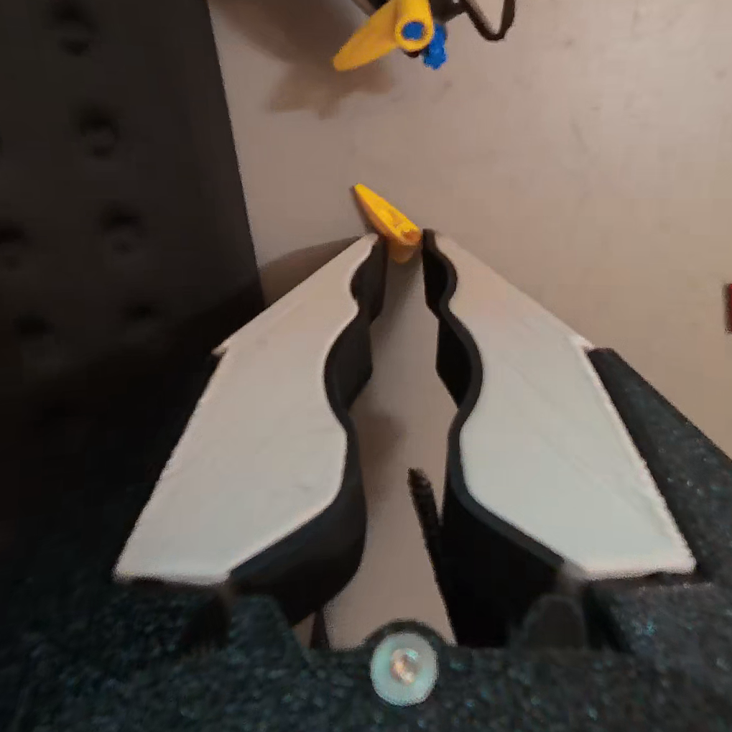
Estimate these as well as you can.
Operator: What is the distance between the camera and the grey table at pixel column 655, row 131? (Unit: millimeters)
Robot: Depth: 147 mm.
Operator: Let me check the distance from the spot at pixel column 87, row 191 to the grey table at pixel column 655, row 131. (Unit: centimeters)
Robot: Estimated: 14.5 cm.
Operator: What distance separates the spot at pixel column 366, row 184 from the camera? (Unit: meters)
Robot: Roughly 0.150 m from the viewpoint.
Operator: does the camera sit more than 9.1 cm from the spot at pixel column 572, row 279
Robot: yes
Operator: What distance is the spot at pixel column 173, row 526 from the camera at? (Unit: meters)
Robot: I'd say 0.073 m.
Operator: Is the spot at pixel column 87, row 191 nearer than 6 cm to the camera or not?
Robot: no
